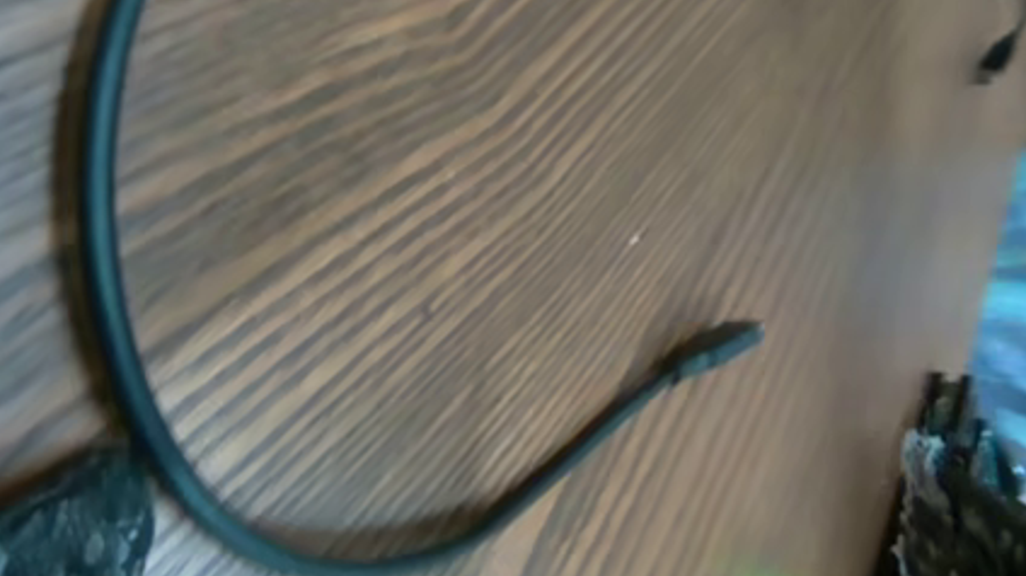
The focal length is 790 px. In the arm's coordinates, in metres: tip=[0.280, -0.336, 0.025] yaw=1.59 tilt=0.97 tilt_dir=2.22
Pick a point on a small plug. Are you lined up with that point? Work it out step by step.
Small plug: at (729, 340)
Going straight down, the gripper lands at: (328, 441)
Gap right in the picture ≈ 0.136 m
Gap up in the picture ≈ 0.006 m
Picture right, in the arm's axes = (cos(yaw), sin(yaw)) = (cos(1.59), sin(1.59)) = (-0.019, 1.000)
Picture up, in the arm's axes = (-sin(yaw), cos(yaw)) = (-1.000, -0.019)
Move = gap right · picture right + gap up · picture up = 0.136 · (-0.019, 1.000) + 0.006 · (-1.000, -0.019) = (-0.009, 0.136) m
Target = tip + move = (0.280, -0.336) + (-0.009, 0.136) = (0.271, -0.200) m
Distance to move = √((-0.009)² + 0.136²) = 0.136 m
Lined up (within 0.02 m)? 0.136 ≥ 0.02, so no
